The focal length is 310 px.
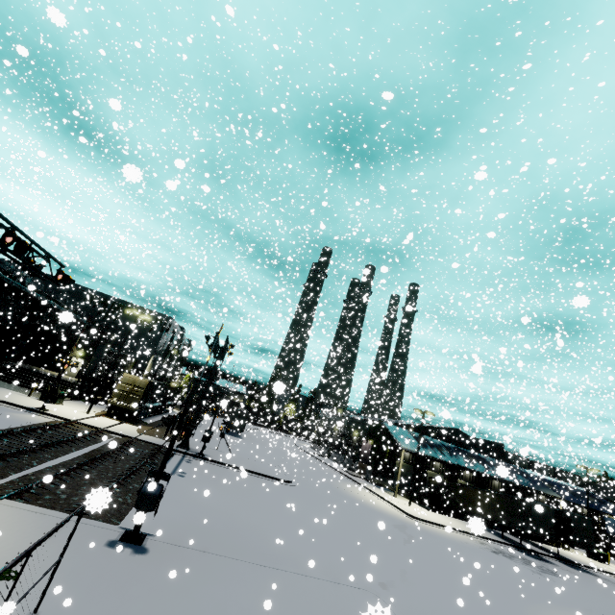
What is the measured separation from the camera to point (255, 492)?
66.4 feet

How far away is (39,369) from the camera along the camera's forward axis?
36625mm

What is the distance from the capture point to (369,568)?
13.9 meters

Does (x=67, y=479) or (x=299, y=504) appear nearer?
(x=67, y=479)

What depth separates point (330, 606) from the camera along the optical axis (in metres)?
9.36

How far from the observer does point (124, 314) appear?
5800 centimetres

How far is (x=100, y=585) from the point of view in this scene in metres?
7.25

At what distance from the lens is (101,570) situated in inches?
306

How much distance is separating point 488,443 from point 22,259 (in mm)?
57440

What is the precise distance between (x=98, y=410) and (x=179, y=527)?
25445 millimetres

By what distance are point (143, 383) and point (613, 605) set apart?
3989 cm

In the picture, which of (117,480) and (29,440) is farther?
(29,440)

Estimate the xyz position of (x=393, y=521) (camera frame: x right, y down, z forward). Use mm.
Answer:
(6857, 17046, 24516)

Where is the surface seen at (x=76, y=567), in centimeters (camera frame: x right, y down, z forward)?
(-571, 642, 759)

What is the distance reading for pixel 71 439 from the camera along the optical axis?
59.9 feet

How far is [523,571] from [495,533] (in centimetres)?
1226

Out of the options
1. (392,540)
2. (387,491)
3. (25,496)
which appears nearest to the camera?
(25,496)

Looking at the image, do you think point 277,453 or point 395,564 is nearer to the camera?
point 395,564

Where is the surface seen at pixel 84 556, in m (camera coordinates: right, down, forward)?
(-5.87, 6.55, 8.08)

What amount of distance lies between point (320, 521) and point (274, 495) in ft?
13.0

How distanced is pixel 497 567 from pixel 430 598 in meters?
12.3

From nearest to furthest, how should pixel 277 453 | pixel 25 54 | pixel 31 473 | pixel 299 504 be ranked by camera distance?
pixel 25 54 → pixel 31 473 → pixel 299 504 → pixel 277 453

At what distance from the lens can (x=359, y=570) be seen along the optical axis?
526 inches
